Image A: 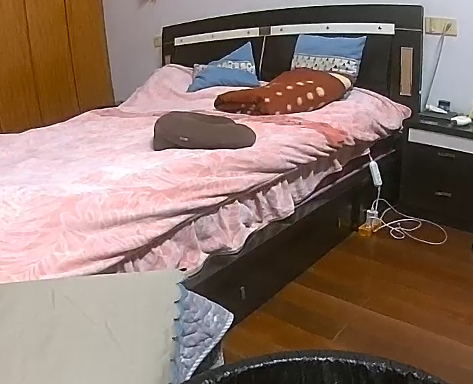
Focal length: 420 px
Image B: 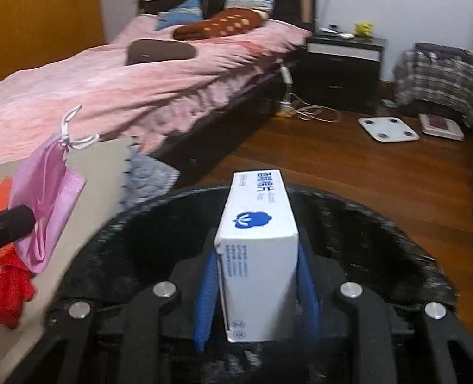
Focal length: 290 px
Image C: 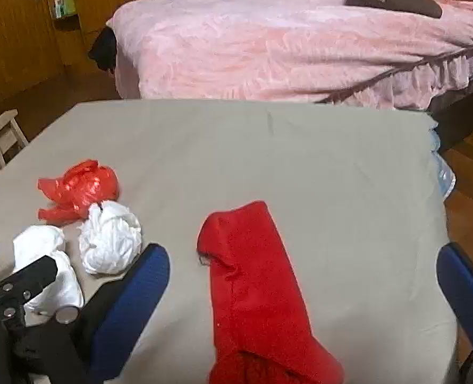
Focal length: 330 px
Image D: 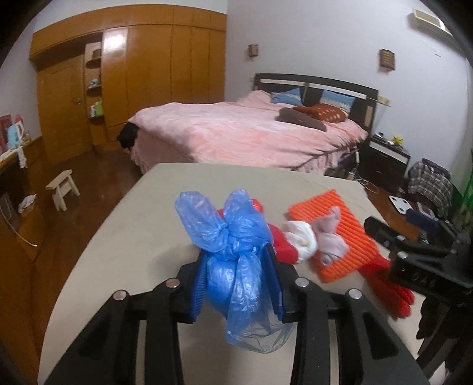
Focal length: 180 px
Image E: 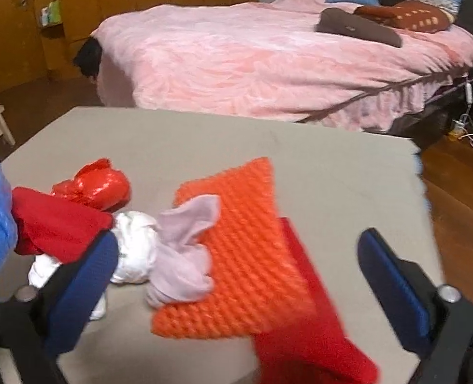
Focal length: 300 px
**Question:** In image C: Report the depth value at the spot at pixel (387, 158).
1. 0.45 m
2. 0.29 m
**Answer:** 2

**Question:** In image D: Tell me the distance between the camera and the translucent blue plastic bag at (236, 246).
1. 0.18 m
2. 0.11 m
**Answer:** 2

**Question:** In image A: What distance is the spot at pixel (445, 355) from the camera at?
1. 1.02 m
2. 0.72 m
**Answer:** 1

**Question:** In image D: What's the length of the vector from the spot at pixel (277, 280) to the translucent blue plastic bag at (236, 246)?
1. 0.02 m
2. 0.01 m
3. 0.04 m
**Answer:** 3

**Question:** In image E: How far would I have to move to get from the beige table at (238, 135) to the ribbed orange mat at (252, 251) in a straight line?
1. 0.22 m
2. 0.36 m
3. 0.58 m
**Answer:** 1

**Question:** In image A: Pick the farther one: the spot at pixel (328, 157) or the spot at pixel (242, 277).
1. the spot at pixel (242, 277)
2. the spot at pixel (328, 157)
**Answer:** 2

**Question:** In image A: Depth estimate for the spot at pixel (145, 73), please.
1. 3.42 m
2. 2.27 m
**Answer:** 1

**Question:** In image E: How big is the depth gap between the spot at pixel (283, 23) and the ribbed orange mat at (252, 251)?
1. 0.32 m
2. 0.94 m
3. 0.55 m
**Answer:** 2

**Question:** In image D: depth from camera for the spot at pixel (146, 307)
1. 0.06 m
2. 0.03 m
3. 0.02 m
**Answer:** 1

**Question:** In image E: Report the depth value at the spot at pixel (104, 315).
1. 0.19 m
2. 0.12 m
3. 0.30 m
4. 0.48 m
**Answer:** 1

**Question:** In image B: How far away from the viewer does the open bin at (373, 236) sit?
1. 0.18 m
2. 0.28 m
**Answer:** 2

